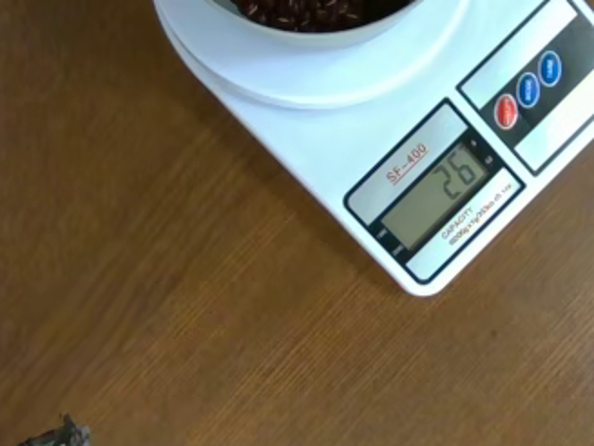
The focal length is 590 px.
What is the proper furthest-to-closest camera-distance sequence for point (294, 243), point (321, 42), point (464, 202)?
point (294, 243) → point (464, 202) → point (321, 42)

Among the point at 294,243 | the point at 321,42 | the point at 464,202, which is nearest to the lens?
the point at 321,42

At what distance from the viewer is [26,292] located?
0.978ft

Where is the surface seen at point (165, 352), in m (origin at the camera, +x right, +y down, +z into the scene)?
(-0.062, 0.063, 0.290)

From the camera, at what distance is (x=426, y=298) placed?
11.08 inches

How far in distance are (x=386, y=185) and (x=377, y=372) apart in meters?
0.091

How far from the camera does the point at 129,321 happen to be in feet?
0.960

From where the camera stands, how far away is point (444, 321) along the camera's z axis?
0.917ft

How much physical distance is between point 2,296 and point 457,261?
0.217 metres

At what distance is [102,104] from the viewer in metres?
0.303

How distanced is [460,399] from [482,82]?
0.497 ft

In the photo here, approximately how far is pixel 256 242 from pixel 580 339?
6.58 inches

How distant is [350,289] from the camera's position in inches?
11.21

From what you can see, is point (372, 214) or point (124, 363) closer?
point (372, 214)

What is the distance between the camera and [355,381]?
281mm

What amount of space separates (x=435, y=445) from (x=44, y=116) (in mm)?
248

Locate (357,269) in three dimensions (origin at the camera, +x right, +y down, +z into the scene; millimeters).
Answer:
(30, 23, 285)

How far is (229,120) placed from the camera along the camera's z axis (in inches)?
11.68

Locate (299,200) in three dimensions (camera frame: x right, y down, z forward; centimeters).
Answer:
(0.2, -1.1, 29.1)

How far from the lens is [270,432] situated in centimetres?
28.2

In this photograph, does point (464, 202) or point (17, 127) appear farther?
point (17, 127)

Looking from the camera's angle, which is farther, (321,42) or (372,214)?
(372,214)
